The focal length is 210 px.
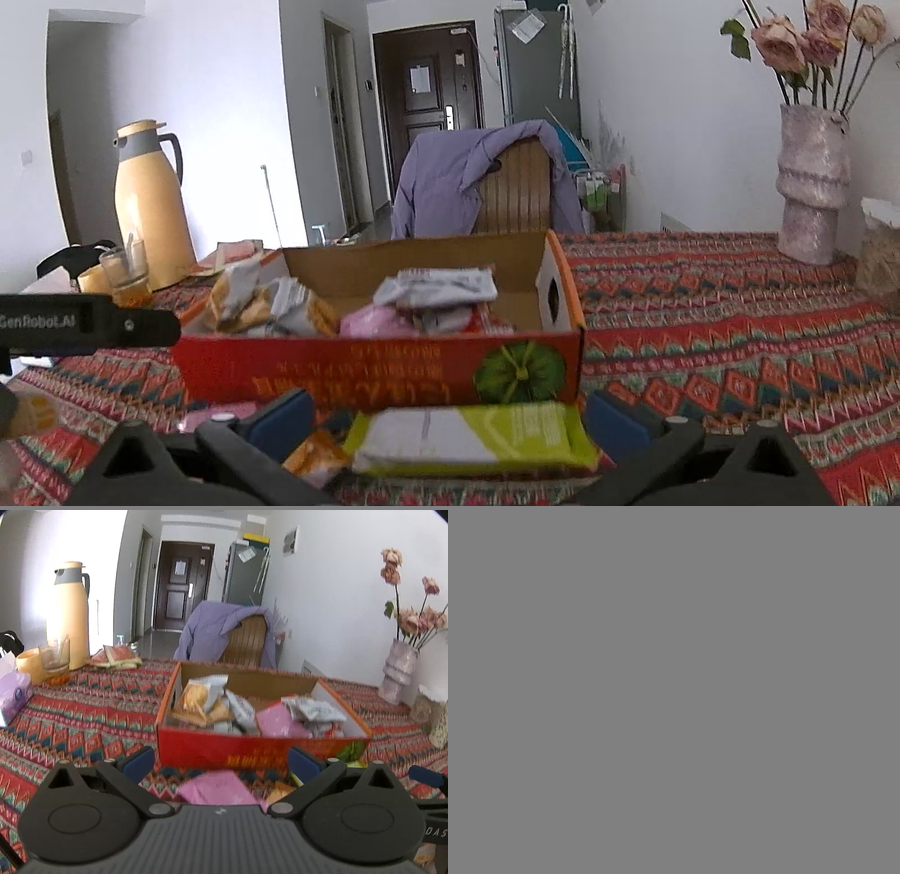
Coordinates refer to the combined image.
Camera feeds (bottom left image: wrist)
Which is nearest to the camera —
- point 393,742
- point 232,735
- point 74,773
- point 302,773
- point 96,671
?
point 74,773

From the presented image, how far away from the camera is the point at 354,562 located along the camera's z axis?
2.971ft

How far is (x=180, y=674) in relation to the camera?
17.00 inches

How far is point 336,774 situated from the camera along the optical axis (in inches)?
2.99

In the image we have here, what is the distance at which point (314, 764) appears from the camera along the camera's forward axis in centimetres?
10.0

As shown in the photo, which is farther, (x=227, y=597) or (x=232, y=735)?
(x=227, y=597)

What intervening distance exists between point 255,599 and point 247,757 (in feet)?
9.837

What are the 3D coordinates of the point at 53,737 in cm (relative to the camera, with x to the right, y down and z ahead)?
(-27.6, 6.7, 25.7)

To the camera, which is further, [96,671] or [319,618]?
[319,618]

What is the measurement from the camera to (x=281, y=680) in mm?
461

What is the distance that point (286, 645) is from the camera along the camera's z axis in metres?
1.965

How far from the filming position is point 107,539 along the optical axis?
5.787 feet

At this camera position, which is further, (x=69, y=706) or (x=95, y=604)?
(x=95, y=604)

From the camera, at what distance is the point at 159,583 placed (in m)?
4.008

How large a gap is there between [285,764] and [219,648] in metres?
0.973

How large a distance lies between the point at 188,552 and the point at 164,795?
4.846 meters

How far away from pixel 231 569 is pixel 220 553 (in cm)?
177.5

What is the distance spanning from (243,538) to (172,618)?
2482mm

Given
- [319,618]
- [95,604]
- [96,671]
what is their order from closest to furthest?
[96,671] → [319,618] → [95,604]

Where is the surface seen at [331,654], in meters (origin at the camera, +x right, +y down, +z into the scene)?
(0.734, -0.279, 1.245)

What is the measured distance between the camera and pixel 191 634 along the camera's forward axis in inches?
45.99

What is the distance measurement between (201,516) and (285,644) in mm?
3549

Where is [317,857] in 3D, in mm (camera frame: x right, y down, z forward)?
(24, 40, 36)
